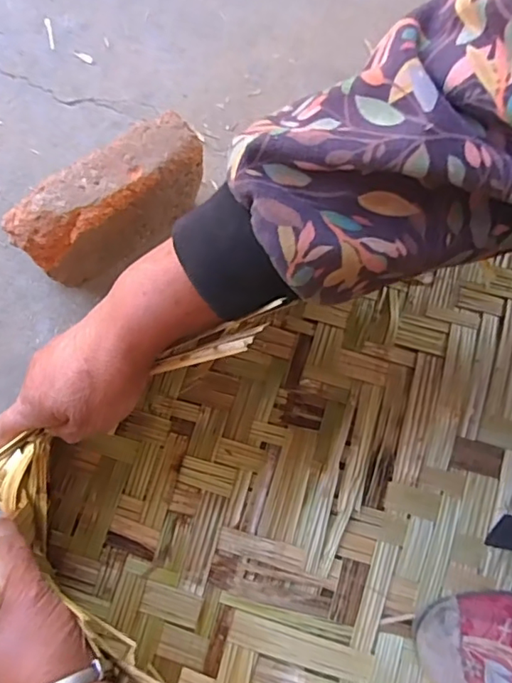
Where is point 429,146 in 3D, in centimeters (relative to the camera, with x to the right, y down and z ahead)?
(6.6, -7.8, 23.0)

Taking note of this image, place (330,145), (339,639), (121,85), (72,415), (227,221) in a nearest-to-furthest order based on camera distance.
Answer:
(330,145), (227,221), (72,415), (339,639), (121,85)

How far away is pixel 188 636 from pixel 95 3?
615mm

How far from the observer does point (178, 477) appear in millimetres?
446

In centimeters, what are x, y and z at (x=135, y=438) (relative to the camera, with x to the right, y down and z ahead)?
(-10.7, 8.4, 44.9)

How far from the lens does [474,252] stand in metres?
0.274

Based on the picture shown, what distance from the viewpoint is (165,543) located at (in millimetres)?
426

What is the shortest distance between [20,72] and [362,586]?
1.888 feet

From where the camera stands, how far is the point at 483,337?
0.513 meters

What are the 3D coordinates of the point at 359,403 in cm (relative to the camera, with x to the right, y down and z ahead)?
(8.4, 5.4, 48.5)

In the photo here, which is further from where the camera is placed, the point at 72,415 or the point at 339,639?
the point at 339,639

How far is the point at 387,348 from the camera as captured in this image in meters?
0.501

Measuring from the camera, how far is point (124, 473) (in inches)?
17.34

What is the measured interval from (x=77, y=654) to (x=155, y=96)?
491mm

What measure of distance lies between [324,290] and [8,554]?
9.49 inches

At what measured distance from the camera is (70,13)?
1.788 feet

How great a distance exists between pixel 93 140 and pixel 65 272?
0.170 m

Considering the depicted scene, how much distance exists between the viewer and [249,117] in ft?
1.806

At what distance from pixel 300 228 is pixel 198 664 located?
0.350 metres

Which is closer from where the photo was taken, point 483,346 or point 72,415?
point 72,415

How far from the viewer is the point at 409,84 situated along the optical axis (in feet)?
0.761

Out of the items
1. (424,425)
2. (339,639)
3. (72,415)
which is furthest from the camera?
(424,425)

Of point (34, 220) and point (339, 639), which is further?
point (339, 639)
